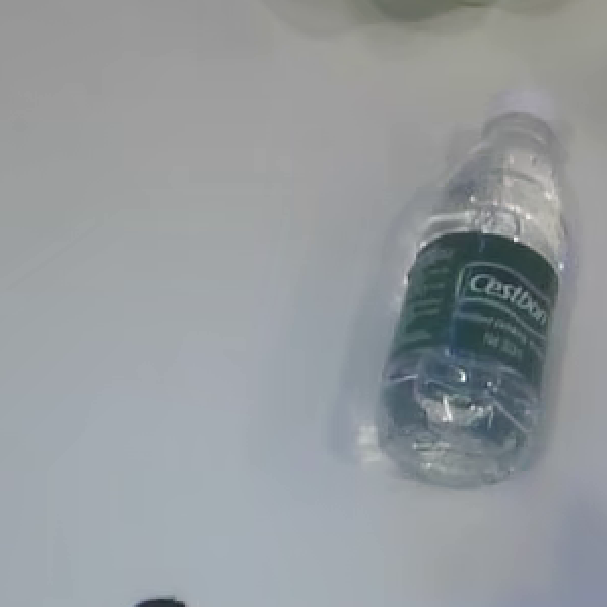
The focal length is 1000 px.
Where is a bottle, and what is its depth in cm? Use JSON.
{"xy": [476, 329], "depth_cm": 36.4}
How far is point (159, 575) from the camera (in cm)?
38.8
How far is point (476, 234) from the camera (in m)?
0.384
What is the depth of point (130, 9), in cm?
52.6
